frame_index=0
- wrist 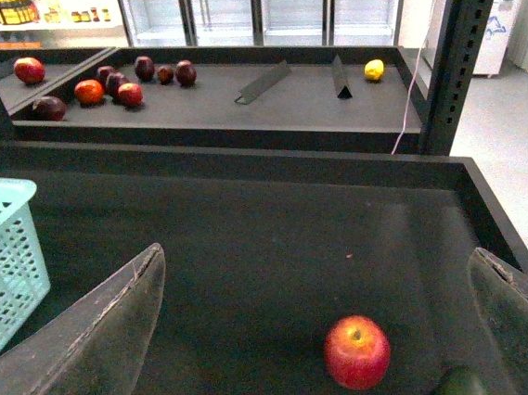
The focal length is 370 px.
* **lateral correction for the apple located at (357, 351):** 0.074m right
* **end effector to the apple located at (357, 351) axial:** 0.192m
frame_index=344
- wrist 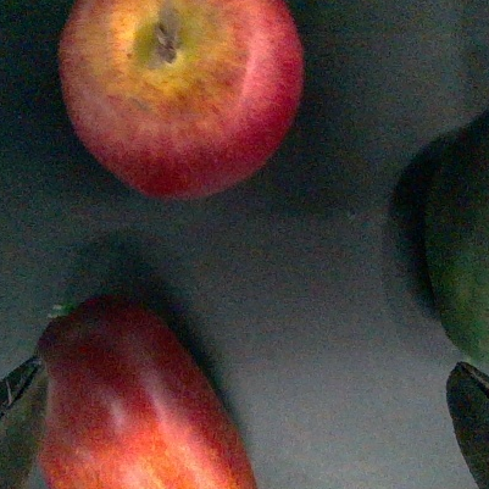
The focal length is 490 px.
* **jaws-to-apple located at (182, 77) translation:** 0.015m left; 0.049m up; 0.064m forward
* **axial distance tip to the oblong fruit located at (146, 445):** 0.026m
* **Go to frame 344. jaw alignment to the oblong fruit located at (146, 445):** 0.027m left; 0.052m down
